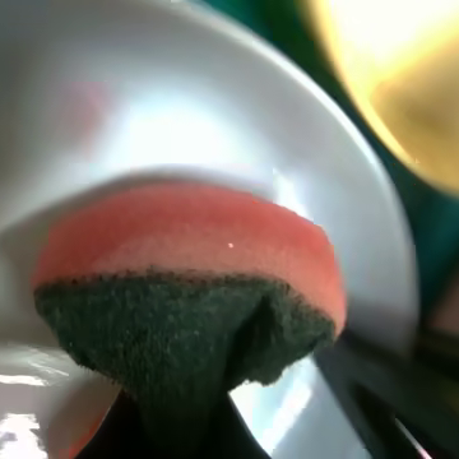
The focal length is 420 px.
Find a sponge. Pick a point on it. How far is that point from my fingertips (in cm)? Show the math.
Where the fingertips would meet: pixel (168, 377), depth ≈ 9.5 cm
Sponge: pixel (186, 305), depth ≈ 6.5 cm
Ahead = object depth - fingertip depth = 6.5 - 9.5 = -3.0 cm
Right of the fingertips ≈ 0.3 cm
Down from the fingertips ≈ -2.2 cm
Total distance = √(ahead² + right² + down²) = √((-3.0)² + 0.3² + (-2.2)²) = 3.7 cm
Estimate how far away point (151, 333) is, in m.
0.065
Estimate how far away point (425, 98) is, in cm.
10.0
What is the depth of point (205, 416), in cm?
6.5
